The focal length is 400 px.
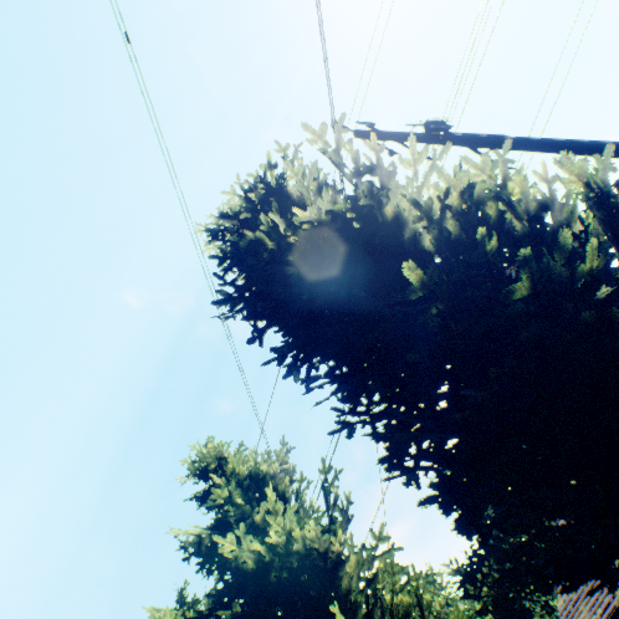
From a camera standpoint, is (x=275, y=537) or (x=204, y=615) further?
(x=204, y=615)

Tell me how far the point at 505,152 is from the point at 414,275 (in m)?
1.84

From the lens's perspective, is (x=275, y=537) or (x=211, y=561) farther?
(x=211, y=561)

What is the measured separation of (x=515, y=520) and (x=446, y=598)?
277 ft

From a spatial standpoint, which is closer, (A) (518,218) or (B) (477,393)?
(B) (477,393)

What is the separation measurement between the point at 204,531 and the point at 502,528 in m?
5.72

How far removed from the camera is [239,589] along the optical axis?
5.80 meters

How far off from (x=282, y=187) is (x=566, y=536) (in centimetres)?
584

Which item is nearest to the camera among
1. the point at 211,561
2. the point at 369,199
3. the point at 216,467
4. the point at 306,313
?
the point at 369,199

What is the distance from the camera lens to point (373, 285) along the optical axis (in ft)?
16.3

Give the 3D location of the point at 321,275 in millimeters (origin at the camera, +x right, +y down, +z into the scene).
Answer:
(148, -417, 4984)

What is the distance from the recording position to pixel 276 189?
6.61 metres

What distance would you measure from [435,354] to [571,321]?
4.84 feet

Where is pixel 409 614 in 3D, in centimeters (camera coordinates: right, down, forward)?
(161, 491, 612)

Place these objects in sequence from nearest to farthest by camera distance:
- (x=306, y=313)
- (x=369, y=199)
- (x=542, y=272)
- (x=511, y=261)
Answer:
(x=542, y=272), (x=511, y=261), (x=369, y=199), (x=306, y=313)

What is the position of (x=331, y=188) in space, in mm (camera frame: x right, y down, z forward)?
(346, -1907, 6440)

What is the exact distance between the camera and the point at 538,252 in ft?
13.2

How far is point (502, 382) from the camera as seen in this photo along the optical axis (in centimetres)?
262

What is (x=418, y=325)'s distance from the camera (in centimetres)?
388

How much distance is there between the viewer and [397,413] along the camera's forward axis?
116 inches

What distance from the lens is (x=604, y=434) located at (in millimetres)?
3029

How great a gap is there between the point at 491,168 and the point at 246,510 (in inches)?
264

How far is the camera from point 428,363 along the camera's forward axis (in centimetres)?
400
